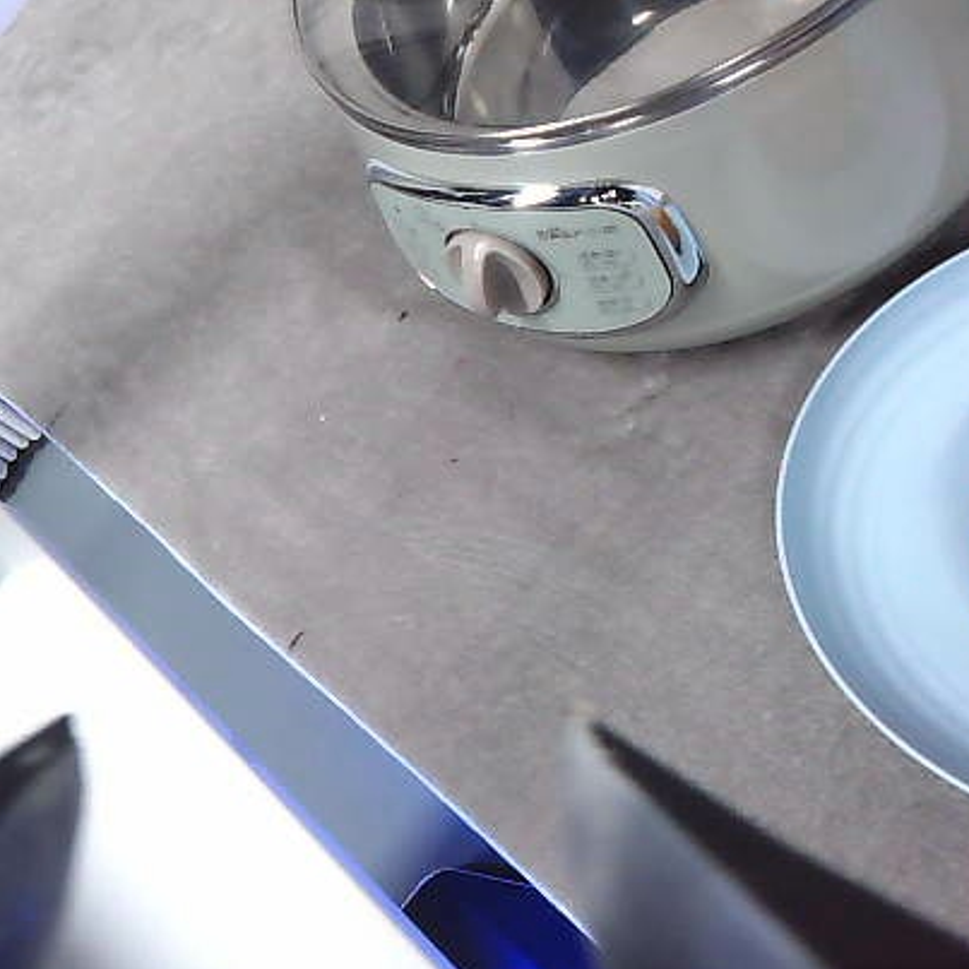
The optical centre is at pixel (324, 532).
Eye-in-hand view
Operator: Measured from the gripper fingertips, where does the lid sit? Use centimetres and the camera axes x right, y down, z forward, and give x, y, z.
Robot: [5.0, -22.4, 31.7]
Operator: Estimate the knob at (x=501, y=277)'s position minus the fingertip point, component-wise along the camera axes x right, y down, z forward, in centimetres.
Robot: [6.0, -11.3, 23.5]
